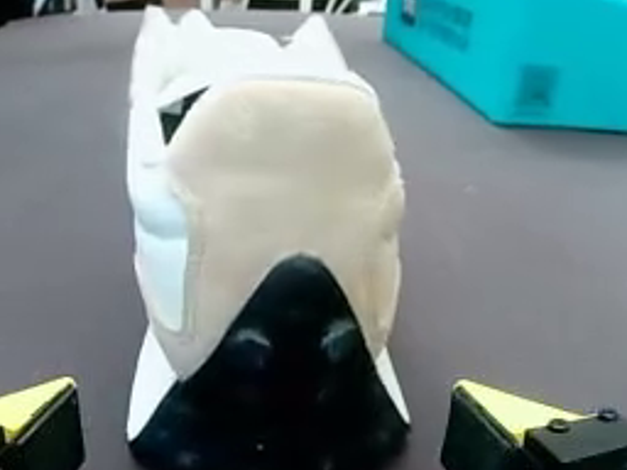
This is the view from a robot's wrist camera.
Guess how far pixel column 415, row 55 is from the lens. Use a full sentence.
The range from the camera to pixel column 415, row 55 is 62.2 centimeters.
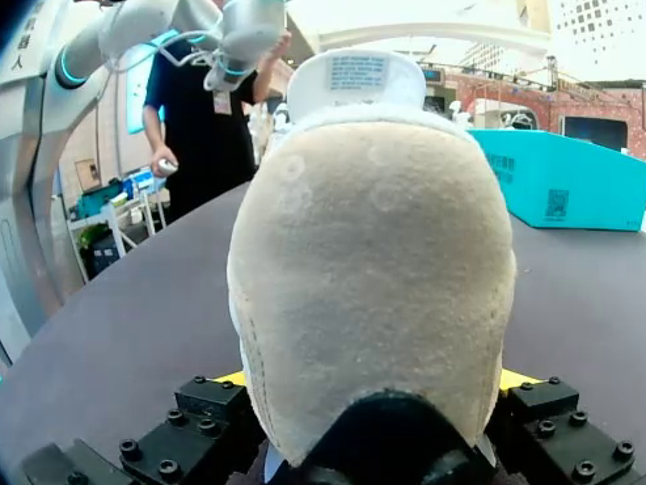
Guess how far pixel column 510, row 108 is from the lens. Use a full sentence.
The range from the camera to pixel column 510, row 108 is 468.7 centimeters.
